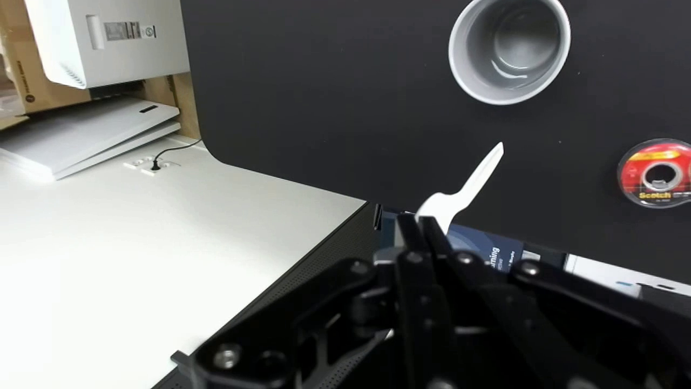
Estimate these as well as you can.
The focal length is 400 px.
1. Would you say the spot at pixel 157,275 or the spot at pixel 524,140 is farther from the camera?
spot at pixel 157,275
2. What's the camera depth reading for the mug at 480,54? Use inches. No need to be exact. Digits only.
14
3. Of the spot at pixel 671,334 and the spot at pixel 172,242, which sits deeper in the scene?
spot at pixel 172,242
